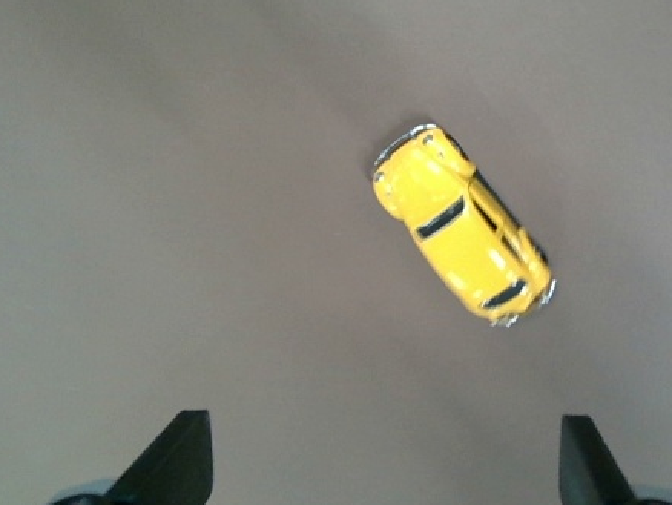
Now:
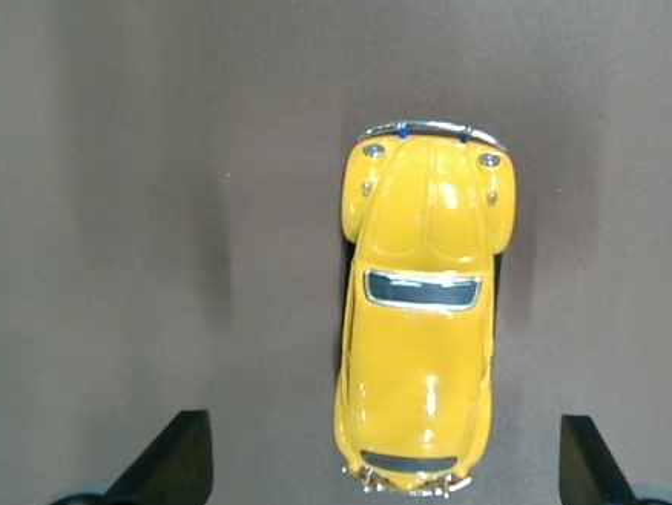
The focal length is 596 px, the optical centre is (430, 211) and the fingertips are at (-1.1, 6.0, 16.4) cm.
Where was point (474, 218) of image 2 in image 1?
[440, 170]
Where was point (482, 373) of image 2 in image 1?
[498, 233]
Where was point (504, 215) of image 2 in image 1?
[453, 158]
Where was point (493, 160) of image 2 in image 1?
[429, 138]
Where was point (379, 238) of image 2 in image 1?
[410, 211]
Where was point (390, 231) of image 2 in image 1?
[411, 204]
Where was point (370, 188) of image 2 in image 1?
[391, 192]
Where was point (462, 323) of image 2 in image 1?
[466, 219]
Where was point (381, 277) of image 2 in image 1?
[421, 227]
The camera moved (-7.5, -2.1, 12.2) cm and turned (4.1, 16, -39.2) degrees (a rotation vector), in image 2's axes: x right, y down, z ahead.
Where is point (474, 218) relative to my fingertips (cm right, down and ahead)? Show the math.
Same point in image 1: (440, 170)
Lens distortion: small
Corrected for the turn = (440, 170) rotated by (-4.1, -16, 39.2) degrees = (294, 169)
Shift in x = 294 - 474 = -180 px
Pixels from centre = 294 - 430 = -136 px
Depth = (focal length * move right - pixels from centre * move ahead) / shift = (596 * (-7.5) - (-136) * 12.2) / (-180) = (-4470 - (-1659.2)) / (-180) = -2810.8 / (-180) = 15.6 cm
Right of the camera = (x - centre x) * depth / focal length = (474 - 430) * 15.6 / 596 = 1.2 cm
Down from the camera = (y - centre y) * depth / focal length = (218 - 211) * 15.6 / 596 = 0.2 cm
Offset = (right, down, depth) - fingertips = (1.2, 0.2, 15.6) - (-1.1, 6.0, 16.4) = (2.3, -5.8, -0.8) cm
Between the fingers? no
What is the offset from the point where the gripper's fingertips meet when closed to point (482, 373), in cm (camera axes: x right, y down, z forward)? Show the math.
Same point in image 1: (498, 233)
Lens distortion: small
Corrected for the turn = (498, 233) rotated by (-4.1, -16, 39.2) degrees = (299, 256)
Shift in x = 299 - 482 = -183 px
Pixels from centre = 299 - 430 = -131 px
Depth = (focal length * move right - pixels from centre * move ahead) / shift = (596 * (-7.5) - (-131) * 12.2) / (-183) = (-4470 - (-1598.2)) / (-183) = -2871.8 / (-183) = 15.7 cm
Right of the camera = (x - centre x) * depth / focal length = (482 - 430) * 15.7 / 596 = 1.4 cm
Down from the camera = (y - centre y) * depth / focal length = (373 - 211) * 15.7 / 596 = 4.3 cm
Offset = (right, down, depth) - fingertips = (1.4, 4.3, 15.7) - (-1.1, 6.0, 16.4) = (2.5, -1.7, -0.7) cm
Between the fingers? maybe
